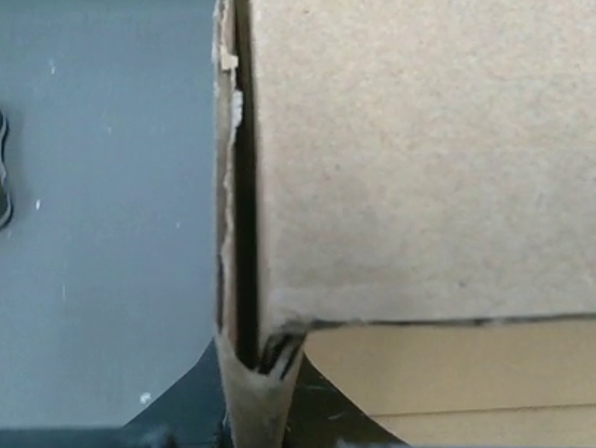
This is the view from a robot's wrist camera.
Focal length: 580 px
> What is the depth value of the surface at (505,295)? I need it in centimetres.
~6.4 centimetres.
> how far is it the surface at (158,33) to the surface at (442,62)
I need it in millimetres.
~267 millimetres.
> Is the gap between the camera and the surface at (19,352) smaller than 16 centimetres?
No.
